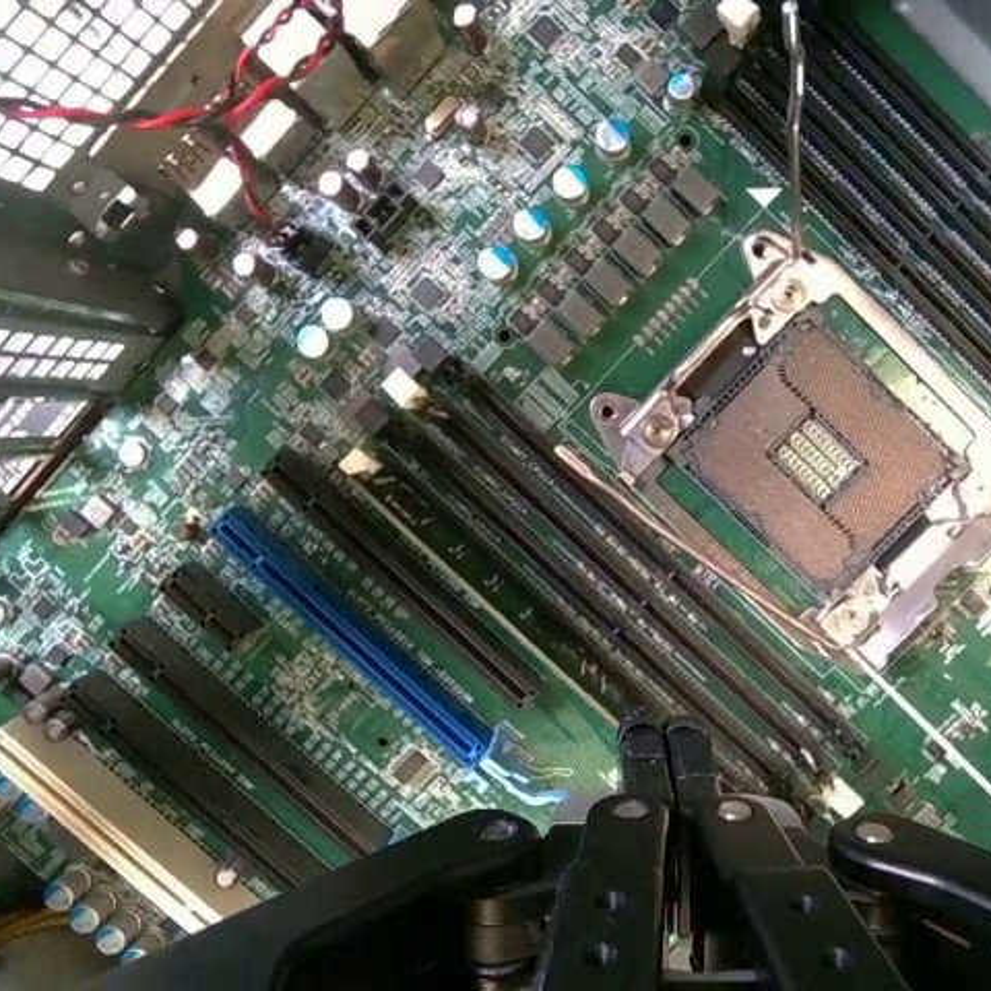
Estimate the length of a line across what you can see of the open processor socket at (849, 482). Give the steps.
True span ≈ 8.5 cm
Endpoints: (701, 342), (947, 575)
Span in the image = sqrt((947 - 701)^2 + (575 - 342)^2) = 339 px
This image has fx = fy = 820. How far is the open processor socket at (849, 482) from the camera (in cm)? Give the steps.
Distance from the camera = focal length * true span / span in the image = 820 * 8.5 / 339 = 20.6 cm
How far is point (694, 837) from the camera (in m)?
0.106
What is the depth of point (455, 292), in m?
0.207
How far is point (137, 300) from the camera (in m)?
0.195
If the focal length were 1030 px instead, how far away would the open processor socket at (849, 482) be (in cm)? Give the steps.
Distance from the camera = focal length * true span / span in the image = 1030 * 8.5 / 339 = 25.8 cm
